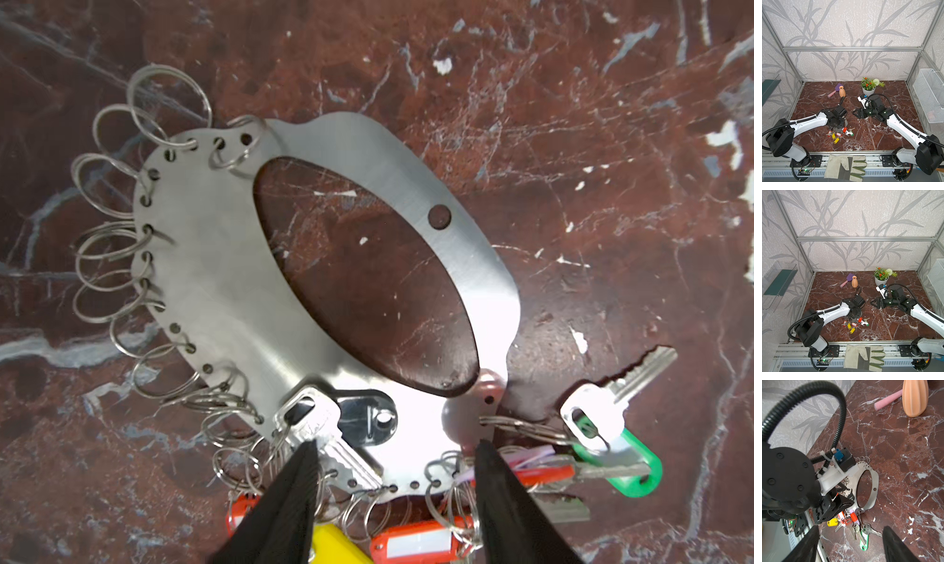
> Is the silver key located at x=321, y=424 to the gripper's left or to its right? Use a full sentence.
The side of the gripper that the silver key located at x=321, y=424 is on is the left.
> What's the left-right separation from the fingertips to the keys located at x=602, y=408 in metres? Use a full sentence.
To line the gripper up with the keys located at x=602, y=408, it needs to move 0.090 m right.
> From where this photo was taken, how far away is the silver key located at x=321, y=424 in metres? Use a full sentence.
The distance from the camera to the silver key located at x=321, y=424 is 0.132 m.
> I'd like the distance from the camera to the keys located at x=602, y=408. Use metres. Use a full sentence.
Relative to the camera, the keys located at x=602, y=408 sits at a depth of 0.135 m.
